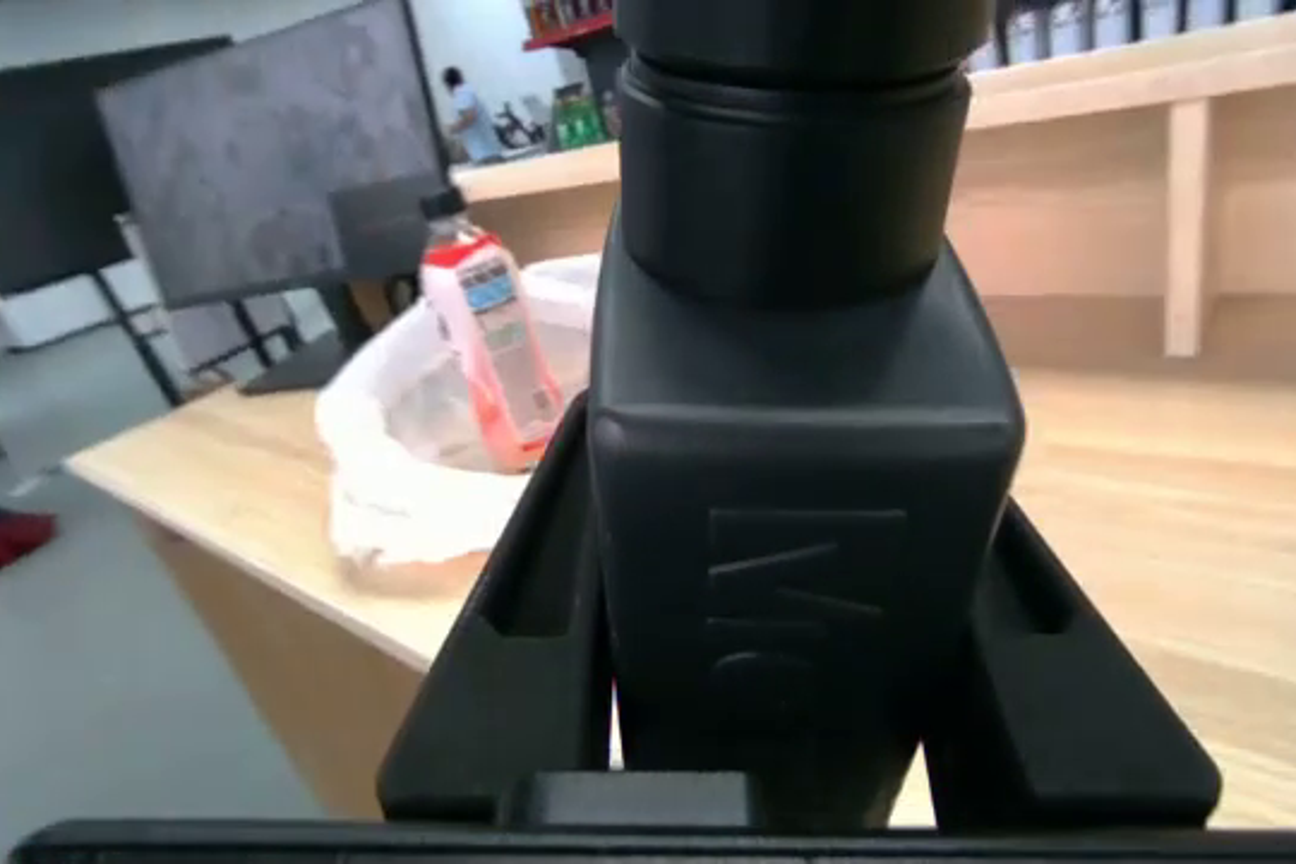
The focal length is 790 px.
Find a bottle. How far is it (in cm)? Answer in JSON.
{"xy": [471, 284], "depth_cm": 51.0}
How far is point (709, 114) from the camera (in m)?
0.061
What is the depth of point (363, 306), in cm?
98.8
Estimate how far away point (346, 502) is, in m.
0.534
